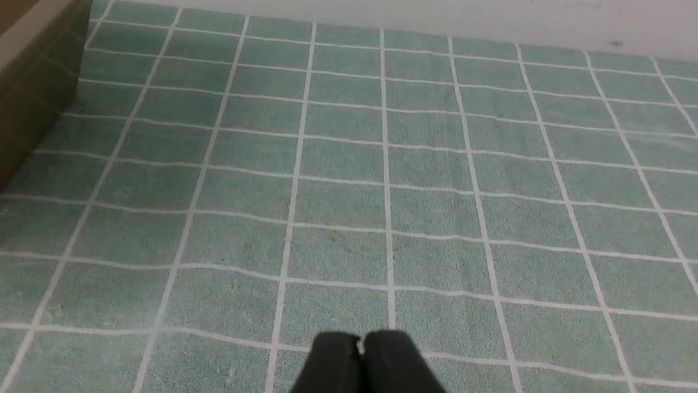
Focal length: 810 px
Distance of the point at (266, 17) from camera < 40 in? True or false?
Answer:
True.
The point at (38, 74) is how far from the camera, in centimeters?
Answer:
38.0 cm.
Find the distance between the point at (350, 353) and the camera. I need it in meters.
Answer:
0.107 m.
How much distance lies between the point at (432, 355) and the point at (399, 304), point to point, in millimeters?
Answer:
31 mm.
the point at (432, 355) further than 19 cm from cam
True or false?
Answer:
True.
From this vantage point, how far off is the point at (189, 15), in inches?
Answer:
22.8 in.
